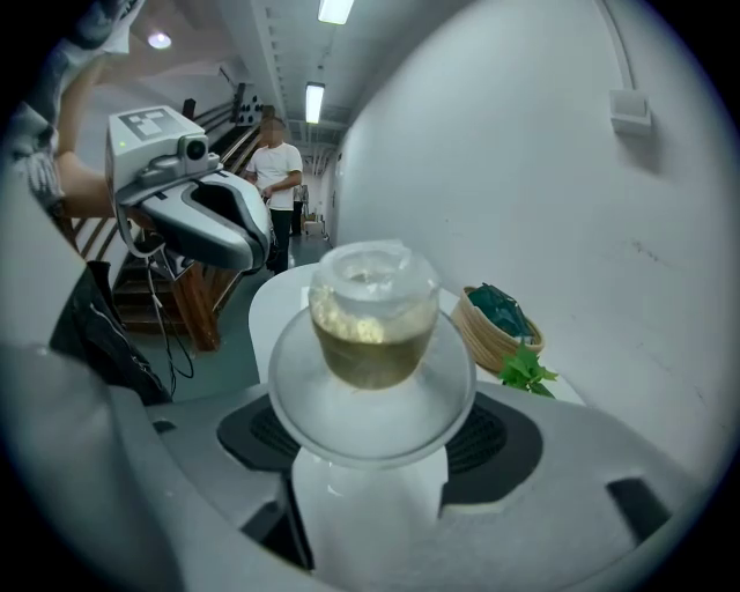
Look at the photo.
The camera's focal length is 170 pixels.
What's the camera's distance to the surface at 263,372?
A: 57.8 centimeters
B: 35.9 centimeters
C: 22.3 centimeters
D: 93.1 centimeters
Answer: C
Figure out whether the surface at 294,288 or the person at 279,185 is nearer the camera.
A: the surface at 294,288
B: the person at 279,185
Answer: A
Kindly provide the distance between the person at 279,185 and the surface at 509,161.
A: 97.3 centimeters
B: 184.7 centimeters
Answer: B
What's the depth to the surface at 236,376?
A: 90.8 centimeters
B: 42.5 centimeters
Answer: A
For this photo, is the surface at 509,161 or the surface at 417,179 closer to the camera?
A: the surface at 509,161
B: the surface at 417,179
Answer: A
Compute the depth of the surface at 350,167 in camera coordinates.
A: 791.2 centimeters
B: 215.8 centimeters
C: 1515.0 centimeters
D: 413.2 centimeters
Answer: B
Please estimate how far the surface at 263,372 lies from the surface at 294,288.
A: 27.0 centimeters
B: 13.2 centimeters
Answer: A
Compute the depth of the surface at 242,291 in camera coordinates.
A: 78.9 centimeters
B: 169.0 centimeters
Answer: B
